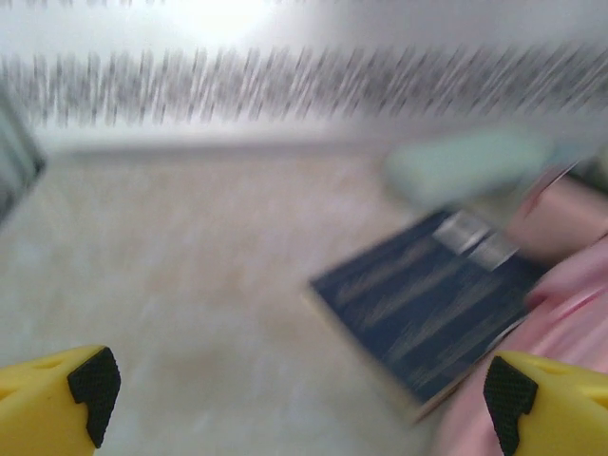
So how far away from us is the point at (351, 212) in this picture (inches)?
Looking through the camera, the point at (351, 212) is about 15.4 inches away.
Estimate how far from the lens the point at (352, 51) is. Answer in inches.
The range from the camera to the point at (352, 51) is 16.7 inches.
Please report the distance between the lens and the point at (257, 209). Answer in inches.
The point at (257, 209) is at a depth of 15.6 inches.
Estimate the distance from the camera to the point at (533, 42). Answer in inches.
Along the camera's viewing axis, the point at (533, 42) is 16.8 inches out.
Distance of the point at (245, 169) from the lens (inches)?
The image puts the point at (245, 169) at a depth of 17.7 inches.
